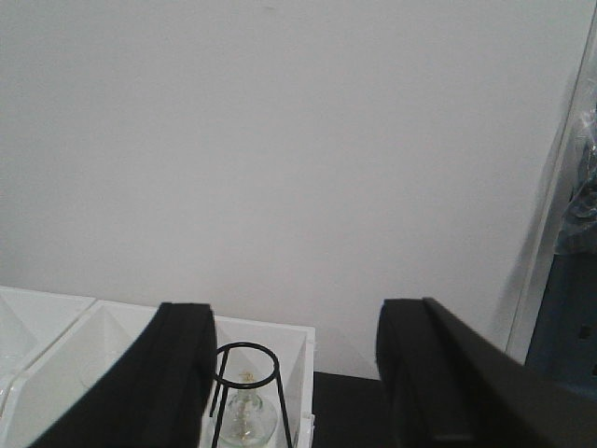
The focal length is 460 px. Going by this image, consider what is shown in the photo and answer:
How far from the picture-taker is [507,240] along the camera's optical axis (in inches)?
25.97

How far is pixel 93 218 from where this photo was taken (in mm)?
696

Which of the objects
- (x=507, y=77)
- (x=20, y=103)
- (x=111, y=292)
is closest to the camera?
(x=507, y=77)

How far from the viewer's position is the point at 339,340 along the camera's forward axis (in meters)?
0.723

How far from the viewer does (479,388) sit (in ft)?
0.253

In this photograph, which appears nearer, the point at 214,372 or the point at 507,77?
the point at 214,372

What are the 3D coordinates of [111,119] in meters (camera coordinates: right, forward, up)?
(-0.263, 0.654, 0.129)

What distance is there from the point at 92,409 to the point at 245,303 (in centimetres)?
65.4

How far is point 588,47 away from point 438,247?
318 millimetres

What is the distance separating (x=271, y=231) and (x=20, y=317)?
1.269 feet

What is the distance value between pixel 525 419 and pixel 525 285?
2.205ft

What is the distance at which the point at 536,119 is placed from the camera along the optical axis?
2.012 ft

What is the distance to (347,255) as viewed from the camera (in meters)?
0.684

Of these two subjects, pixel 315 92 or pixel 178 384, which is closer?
pixel 178 384

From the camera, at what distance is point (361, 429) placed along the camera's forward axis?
0.632 meters

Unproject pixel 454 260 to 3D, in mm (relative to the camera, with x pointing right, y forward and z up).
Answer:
(230, 674, -73)

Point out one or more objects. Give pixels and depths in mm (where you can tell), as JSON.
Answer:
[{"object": "black tripod", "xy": [213, 402]}, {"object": "white wall", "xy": [281, 140], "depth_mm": 646}, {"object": "clear flask", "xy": [248, 415]}]

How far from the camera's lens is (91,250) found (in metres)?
0.711
